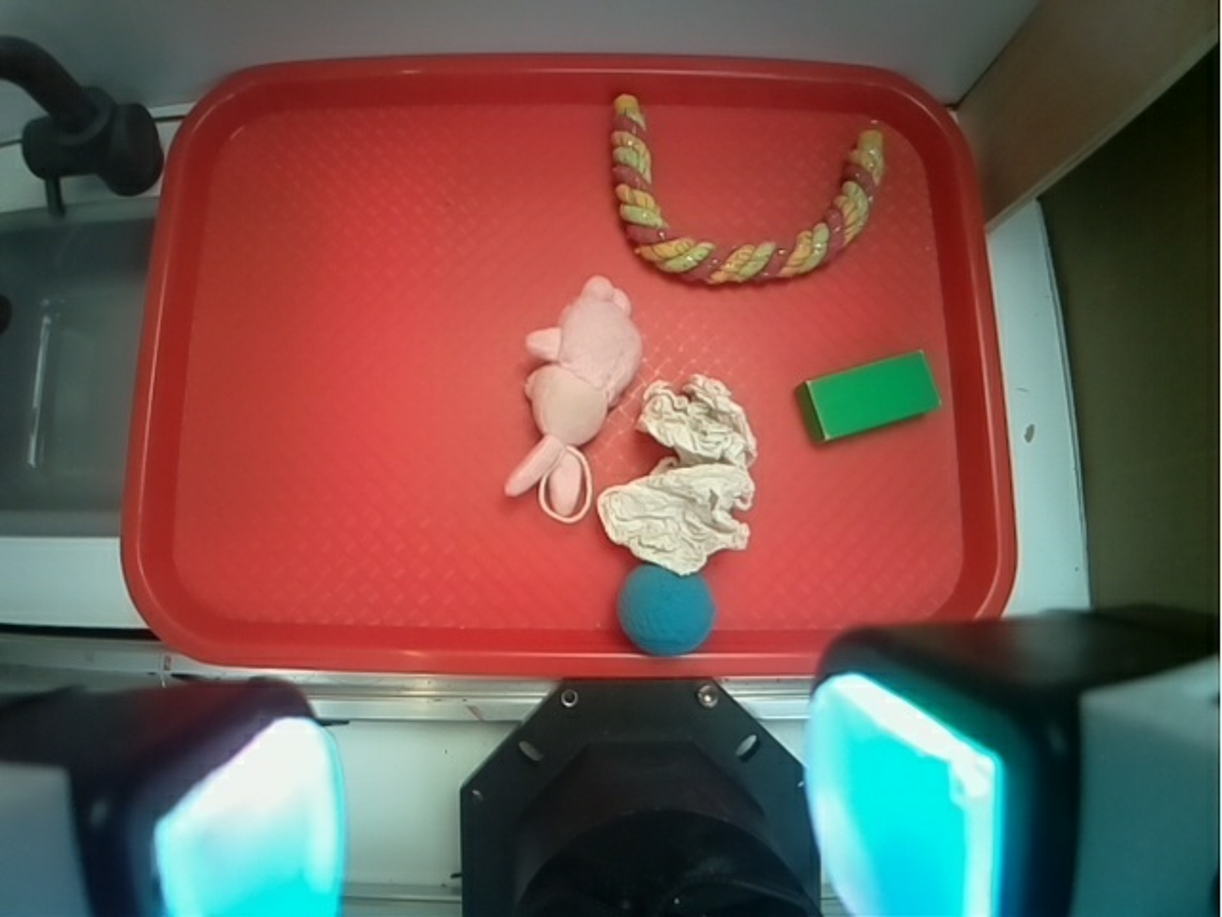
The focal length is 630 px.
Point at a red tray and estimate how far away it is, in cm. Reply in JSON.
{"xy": [375, 220], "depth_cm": 32.4}
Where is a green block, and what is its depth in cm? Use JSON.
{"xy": [871, 396], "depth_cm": 30.2}
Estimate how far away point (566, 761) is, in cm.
26.9
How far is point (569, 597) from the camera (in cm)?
29.9
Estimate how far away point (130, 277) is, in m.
0.319
